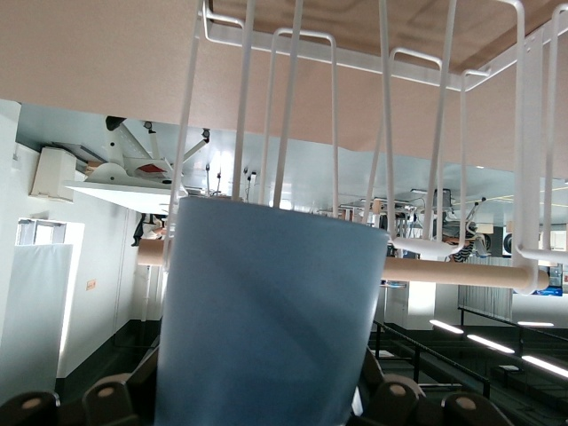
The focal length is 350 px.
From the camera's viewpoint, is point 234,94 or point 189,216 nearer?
point 189,216

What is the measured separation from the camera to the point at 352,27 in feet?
0.783

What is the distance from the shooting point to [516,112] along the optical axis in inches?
8.31

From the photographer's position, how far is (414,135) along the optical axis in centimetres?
46.1

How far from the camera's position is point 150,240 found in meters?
0.172

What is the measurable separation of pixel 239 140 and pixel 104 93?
28.2cm

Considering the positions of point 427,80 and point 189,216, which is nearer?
point 189,216

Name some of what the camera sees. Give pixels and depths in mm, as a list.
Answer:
- light-blue cup [267,311]: 109 mm

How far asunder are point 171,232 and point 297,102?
0.258 metres

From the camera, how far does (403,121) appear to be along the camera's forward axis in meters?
0.414

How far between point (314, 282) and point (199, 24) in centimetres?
20.1

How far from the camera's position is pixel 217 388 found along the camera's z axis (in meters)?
0.113

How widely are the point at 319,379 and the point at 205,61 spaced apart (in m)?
0.283

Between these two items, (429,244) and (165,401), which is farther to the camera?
(429,244)

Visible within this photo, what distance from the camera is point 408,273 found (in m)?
0.198

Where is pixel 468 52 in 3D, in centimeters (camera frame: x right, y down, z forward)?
(13.8, -12.5, 25.9)

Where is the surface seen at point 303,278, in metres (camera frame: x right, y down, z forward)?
(0.005, 0.020, 0.110)

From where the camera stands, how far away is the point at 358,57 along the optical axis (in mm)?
270
